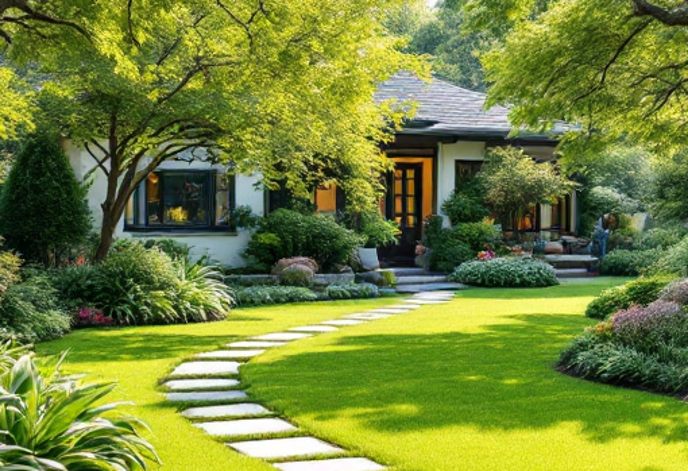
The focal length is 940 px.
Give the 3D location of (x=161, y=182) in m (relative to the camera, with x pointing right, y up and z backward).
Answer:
(-4.17, 1.24, -22.03)

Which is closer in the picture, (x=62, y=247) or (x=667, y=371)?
(x=667, y=371)

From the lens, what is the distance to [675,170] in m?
23.6

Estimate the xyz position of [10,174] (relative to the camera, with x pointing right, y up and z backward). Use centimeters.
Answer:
(-555, 104, -1618)

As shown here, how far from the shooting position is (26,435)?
498 cm

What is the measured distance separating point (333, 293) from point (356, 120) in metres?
3.76

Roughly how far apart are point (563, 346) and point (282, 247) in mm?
10408

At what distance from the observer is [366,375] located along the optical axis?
9269mm

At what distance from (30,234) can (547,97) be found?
8708 mm

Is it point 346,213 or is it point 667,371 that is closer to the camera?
point 667,371

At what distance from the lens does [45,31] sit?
10.9 metres

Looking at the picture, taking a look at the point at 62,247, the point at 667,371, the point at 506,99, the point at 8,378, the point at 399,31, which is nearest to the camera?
the point at 8,378

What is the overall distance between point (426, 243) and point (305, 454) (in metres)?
17.4

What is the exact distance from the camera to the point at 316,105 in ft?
48.3

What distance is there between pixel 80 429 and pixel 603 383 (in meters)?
5.28

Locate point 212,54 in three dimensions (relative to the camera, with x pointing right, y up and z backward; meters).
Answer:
(-2.03, 2.84, -14.81)

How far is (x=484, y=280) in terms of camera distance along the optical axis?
20712 mm

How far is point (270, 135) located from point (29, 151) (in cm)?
406

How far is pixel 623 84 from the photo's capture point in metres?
14.1

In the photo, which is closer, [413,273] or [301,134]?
[301,134]

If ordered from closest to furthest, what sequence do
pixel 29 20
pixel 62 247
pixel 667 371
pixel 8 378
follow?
1. pixel 8 378
2. pixel 667 371
3. pixel 29 20
4. pixel 62 247

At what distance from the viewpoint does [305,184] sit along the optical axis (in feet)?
56.2

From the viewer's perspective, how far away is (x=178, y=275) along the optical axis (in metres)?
15.7
